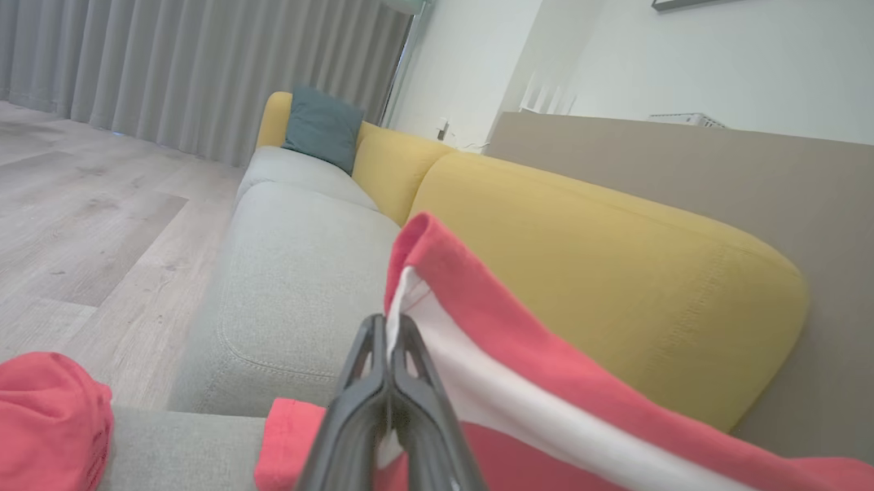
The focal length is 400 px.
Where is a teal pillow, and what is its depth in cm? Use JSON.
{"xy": [322, 129], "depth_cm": 246.8}
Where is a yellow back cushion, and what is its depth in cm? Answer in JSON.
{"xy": [663, 290], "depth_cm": 58.0}
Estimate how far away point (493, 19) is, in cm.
193.7
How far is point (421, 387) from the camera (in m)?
0.08
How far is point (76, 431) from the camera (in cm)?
21.0
